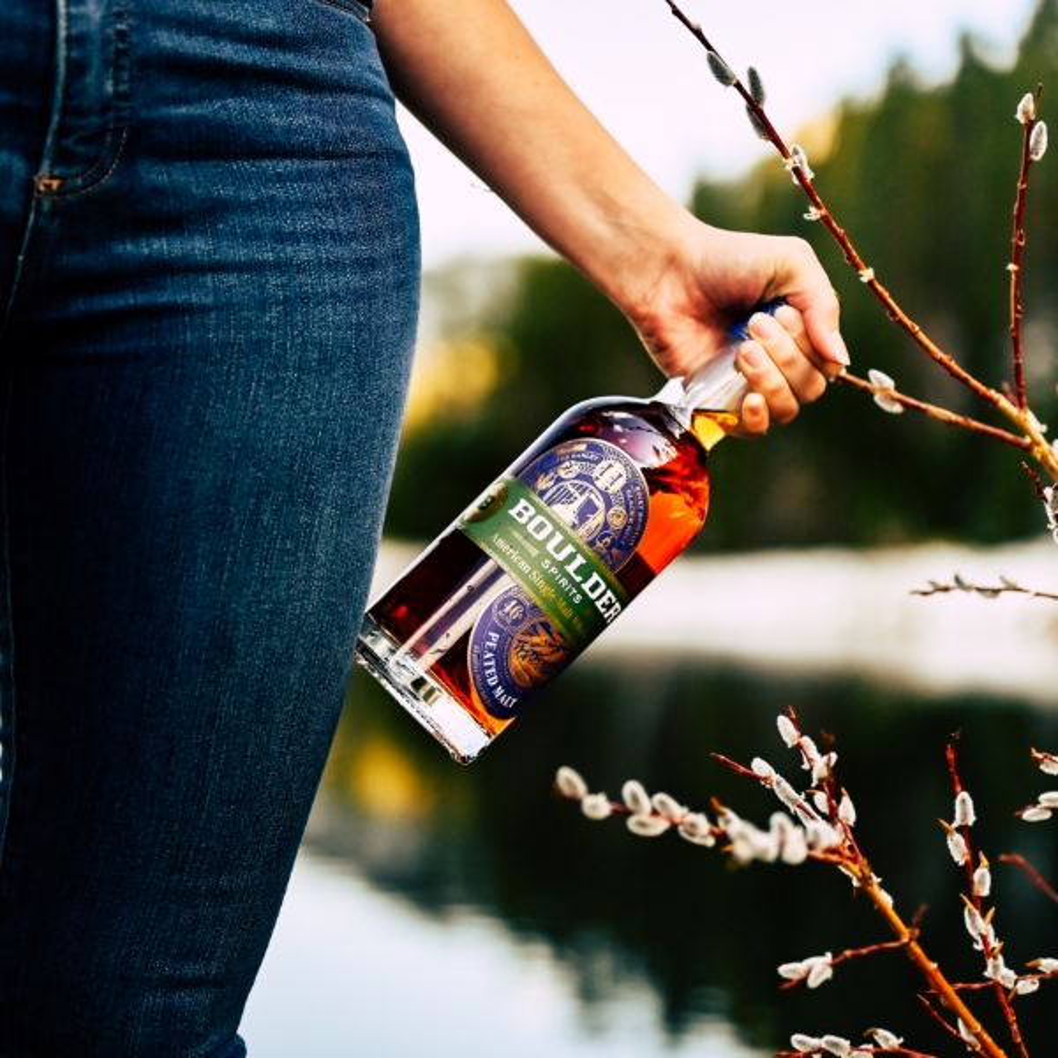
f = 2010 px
With the gripper opened to 5 centimetres, will the bottle label fit between the fingers?
No
Determine the length of the bottle label. Reply in plain English.
13.7 centimetres, roughly.
